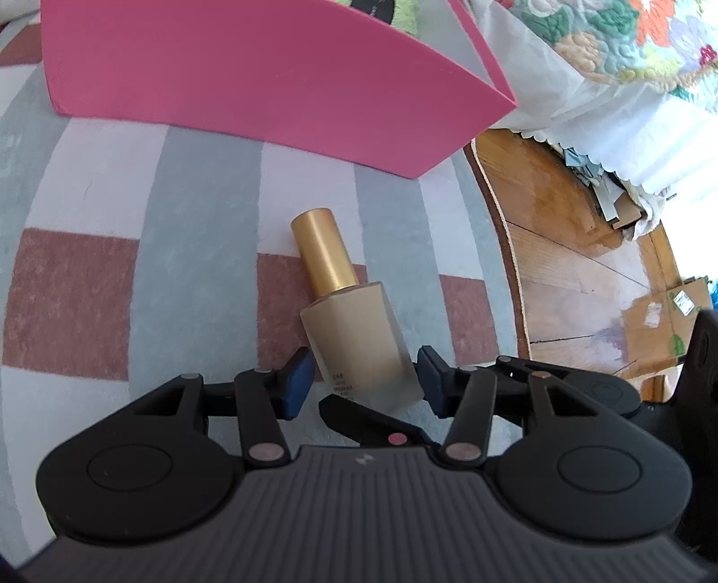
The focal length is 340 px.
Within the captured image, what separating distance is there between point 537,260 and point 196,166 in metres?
0.36

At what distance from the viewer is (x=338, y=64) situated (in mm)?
144

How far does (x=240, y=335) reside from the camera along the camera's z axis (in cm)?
15.1

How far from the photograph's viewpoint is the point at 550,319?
329 millimetres

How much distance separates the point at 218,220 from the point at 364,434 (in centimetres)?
12.8

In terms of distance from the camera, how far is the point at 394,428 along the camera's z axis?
113mm

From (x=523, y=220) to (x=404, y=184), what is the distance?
0.20 metres

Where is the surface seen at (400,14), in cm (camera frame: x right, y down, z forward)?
(3.4, -23.7, 23.1)

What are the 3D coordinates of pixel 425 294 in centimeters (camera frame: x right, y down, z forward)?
(4.3, 1.2, 22.6)

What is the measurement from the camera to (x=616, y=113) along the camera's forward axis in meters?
0.42

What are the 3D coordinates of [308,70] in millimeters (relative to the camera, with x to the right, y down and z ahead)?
(-27, -105, 145)

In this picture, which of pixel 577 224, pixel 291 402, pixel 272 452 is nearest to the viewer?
pixel 272 452

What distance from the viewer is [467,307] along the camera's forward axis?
24.6 centimetres

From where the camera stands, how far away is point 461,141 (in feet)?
0.70

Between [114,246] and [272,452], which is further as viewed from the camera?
[114,246]

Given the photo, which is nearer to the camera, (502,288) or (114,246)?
(114,246)

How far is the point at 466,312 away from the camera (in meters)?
0.24

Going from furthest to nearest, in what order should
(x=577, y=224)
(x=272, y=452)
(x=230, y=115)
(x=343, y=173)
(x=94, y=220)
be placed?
1. (x=577, y=224)
2. (x=343, y=173)
3. (x=230, y=115)
4. (x=94, y=220)
5. (x=272, y=452)

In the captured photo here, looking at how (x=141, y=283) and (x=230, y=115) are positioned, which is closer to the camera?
(x=141, y=283)

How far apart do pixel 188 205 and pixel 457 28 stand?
25.7cm

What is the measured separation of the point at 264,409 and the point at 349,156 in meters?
0.19

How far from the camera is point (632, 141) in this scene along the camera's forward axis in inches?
16.77

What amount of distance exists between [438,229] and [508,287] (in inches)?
3.66
